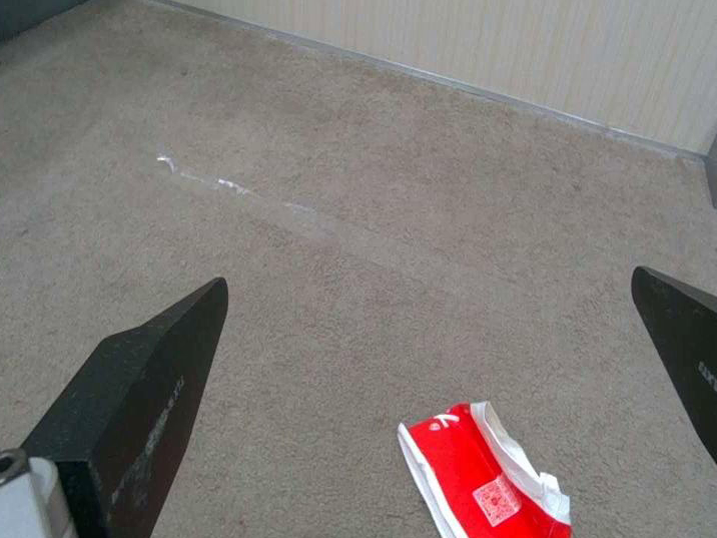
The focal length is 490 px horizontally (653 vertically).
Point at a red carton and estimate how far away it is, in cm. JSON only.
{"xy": [494, 510], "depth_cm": 40.5}
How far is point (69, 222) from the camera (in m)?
0.585
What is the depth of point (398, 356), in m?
0.523
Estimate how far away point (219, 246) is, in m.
0.592
